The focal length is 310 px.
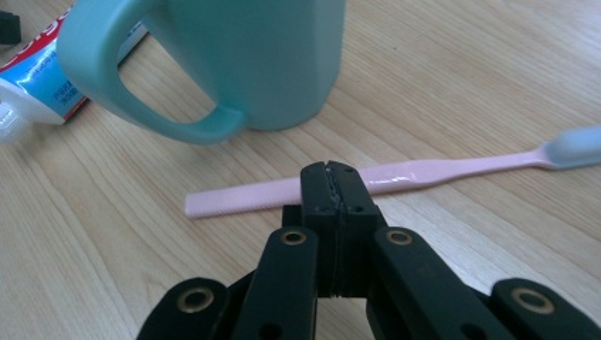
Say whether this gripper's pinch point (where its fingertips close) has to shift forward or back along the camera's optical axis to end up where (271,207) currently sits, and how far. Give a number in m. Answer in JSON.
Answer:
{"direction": "forward", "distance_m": 0.031}

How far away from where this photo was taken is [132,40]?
0.199m

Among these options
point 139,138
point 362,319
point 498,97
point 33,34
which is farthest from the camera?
point 33,34

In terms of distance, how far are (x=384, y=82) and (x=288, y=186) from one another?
0.249 feet

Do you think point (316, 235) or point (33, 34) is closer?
point (316, 235)

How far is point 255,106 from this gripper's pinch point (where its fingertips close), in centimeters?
5.1

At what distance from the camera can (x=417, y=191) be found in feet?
0.445

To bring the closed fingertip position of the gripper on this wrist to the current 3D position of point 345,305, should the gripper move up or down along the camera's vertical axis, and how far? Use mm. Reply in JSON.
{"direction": "down", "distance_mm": 48}

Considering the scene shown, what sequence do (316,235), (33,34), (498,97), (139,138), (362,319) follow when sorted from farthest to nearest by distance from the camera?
(33,34), (139,138), (498,97), (362,319), (316,235)

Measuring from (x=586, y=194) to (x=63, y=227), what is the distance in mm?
242

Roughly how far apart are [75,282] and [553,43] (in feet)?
0.863

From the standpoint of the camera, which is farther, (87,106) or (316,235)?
(87,106)

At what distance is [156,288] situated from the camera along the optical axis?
0.452ft

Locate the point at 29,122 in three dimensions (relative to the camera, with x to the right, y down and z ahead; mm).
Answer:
(-153, -27, 173)

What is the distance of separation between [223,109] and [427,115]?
0.098 m

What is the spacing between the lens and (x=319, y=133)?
0.156 meters

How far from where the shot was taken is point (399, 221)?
0.132 m

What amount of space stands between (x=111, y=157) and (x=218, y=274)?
0.095 m

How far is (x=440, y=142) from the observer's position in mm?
143

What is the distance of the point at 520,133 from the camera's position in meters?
0.139

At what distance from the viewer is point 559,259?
11.7 centimetres

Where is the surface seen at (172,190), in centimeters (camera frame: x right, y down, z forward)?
(-6.5, 1.1, 15.7)

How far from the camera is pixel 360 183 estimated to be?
0.089 meters

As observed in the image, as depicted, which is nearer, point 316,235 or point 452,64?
point 316,235

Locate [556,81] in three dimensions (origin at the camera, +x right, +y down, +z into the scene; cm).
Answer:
(12.2, -4.2, 14.6)

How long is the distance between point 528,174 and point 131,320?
183 millimetres

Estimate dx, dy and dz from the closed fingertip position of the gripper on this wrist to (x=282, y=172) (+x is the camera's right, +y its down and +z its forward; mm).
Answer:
(-17, -5, 38)
